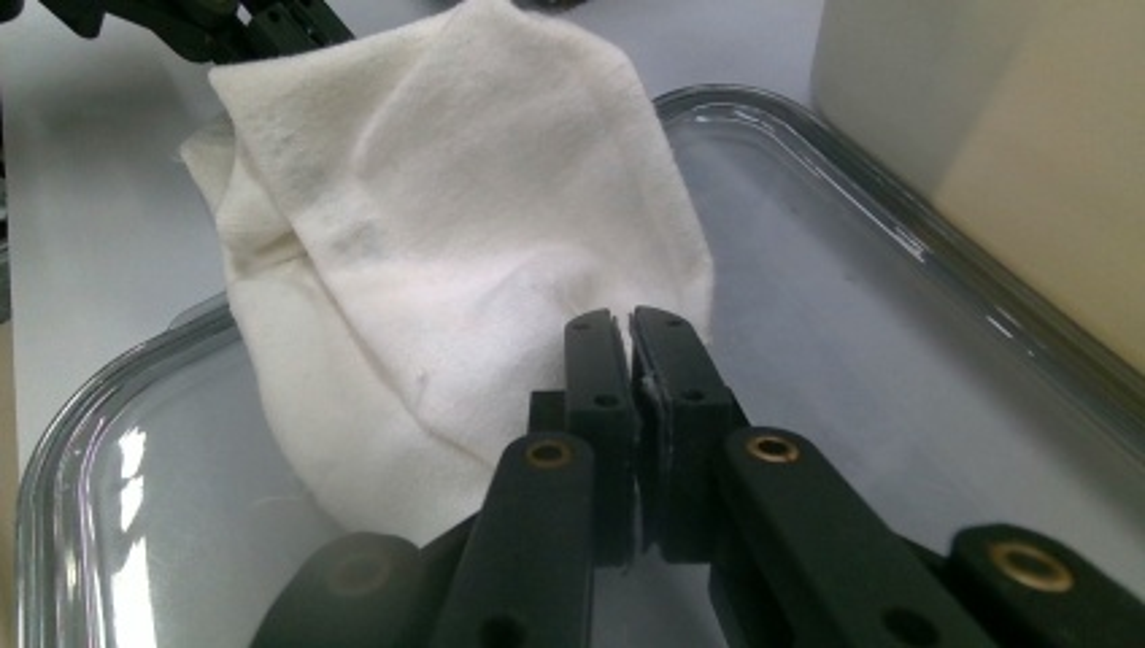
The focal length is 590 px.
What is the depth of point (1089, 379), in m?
0.114
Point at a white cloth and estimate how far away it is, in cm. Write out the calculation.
Location: (460, 230)
Edge pixels: (241, 330), (683, 187)
Size in pixels = sqrt((683 - 241)**2 + (330 - 187)**2) = 465 px
Physical size ~ 8.8 cm
Distance from the camera = focal length * physical size / size in pixels = 590 * 8.8 / 465 = 11.2 cm
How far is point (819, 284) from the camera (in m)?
0.133
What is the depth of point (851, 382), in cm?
12.0
